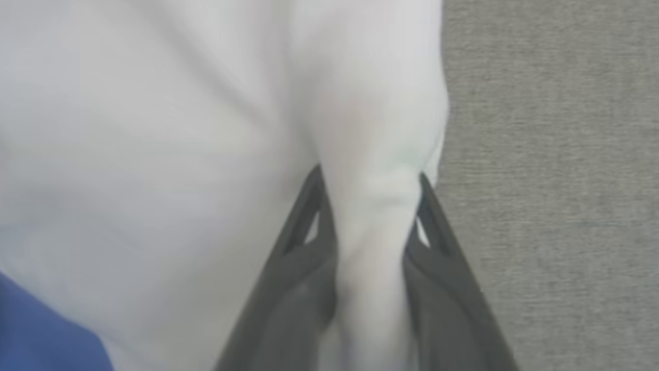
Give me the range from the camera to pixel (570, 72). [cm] 16.9
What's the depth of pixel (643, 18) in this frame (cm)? 17.3
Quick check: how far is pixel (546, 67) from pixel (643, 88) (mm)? 36
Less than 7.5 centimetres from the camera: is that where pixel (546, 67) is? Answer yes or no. no
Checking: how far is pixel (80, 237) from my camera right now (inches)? 5.9
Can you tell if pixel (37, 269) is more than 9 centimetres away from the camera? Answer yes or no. yes
